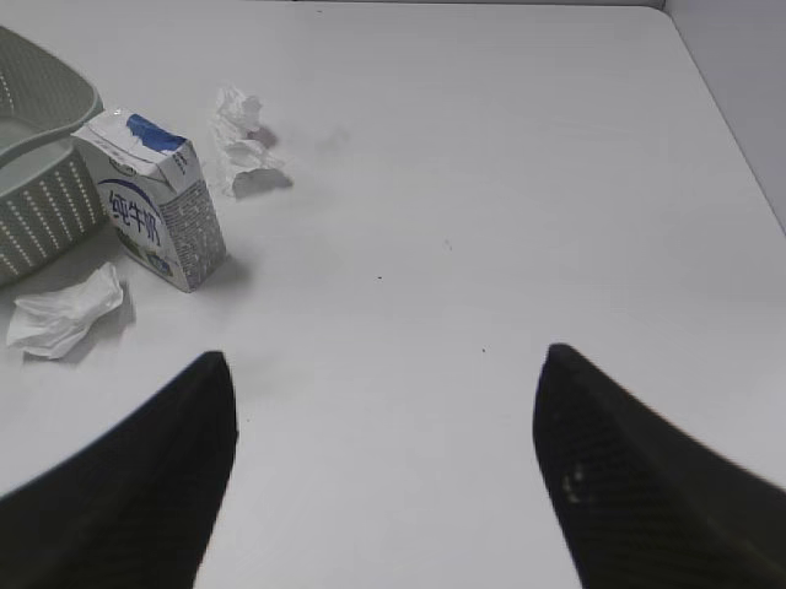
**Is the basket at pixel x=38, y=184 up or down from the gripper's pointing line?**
down

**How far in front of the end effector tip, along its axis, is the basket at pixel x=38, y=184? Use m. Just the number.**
0.279

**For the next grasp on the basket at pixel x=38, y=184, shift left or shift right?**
left

